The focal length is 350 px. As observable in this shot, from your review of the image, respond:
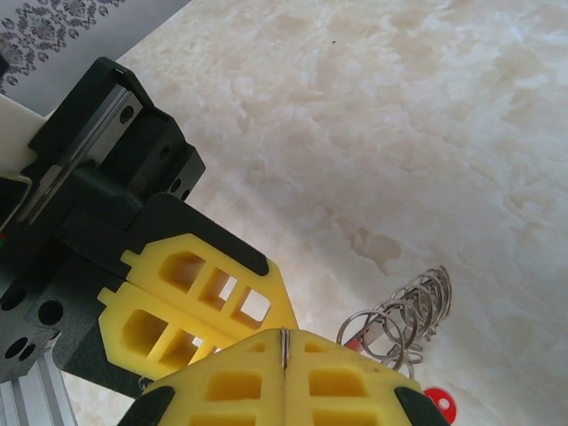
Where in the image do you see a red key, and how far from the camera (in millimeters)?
(449, 409), 213 millimeters

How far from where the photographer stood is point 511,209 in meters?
0.259

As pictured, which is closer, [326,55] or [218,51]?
[326,55]

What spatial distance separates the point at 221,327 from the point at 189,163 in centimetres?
7.2

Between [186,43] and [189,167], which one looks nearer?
[189,167]

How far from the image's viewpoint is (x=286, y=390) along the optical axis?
64 mm

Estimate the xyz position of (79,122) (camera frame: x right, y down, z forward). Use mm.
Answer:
(-60, -28, 102)

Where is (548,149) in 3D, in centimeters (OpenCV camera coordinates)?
(20.8, -5.3, 27.1)

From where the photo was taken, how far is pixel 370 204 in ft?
0.974

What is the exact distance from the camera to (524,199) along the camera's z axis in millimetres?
260

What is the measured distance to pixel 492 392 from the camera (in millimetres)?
212

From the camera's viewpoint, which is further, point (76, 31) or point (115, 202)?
point (76, 31)

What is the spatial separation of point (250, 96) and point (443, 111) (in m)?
0.212

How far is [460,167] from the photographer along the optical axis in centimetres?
28.8

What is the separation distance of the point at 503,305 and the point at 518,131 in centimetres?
14.8

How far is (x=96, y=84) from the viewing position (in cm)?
10.3

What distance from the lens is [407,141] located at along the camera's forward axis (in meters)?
0.315

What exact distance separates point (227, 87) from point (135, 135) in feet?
1.107
